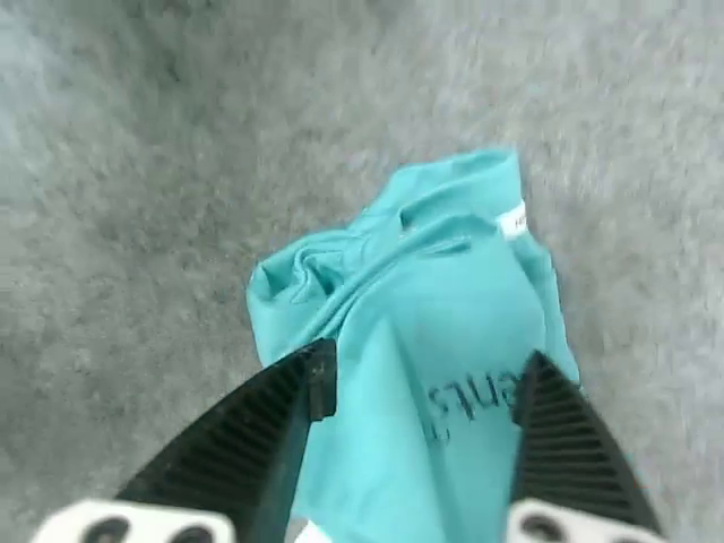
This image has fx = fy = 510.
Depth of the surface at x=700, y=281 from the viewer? 25.5 cm.
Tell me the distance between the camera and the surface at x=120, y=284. 21.2 cm.
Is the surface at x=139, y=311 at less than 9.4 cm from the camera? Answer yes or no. No.
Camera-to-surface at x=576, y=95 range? 22.9 cm.
